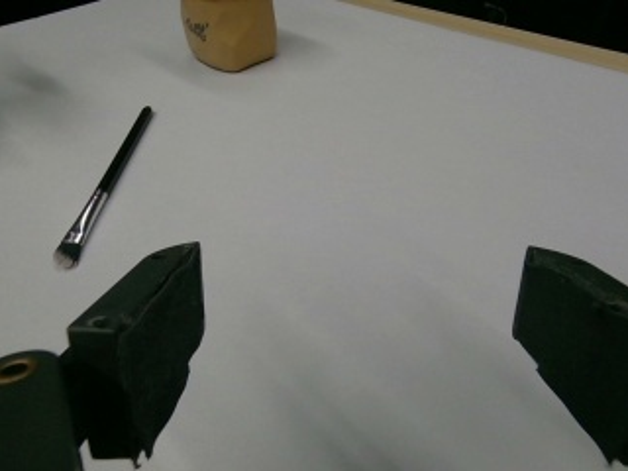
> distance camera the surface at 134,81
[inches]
Maybe 14.0 inches.
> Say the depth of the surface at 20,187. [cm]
About 26.2 centimetres from the camera.
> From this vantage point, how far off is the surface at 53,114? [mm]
Approximately 325 millimetres.
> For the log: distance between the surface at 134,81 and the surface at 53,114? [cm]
About 6.9 centimetres.
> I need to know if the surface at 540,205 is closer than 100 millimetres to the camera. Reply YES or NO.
NO
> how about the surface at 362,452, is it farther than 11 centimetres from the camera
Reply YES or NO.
YES
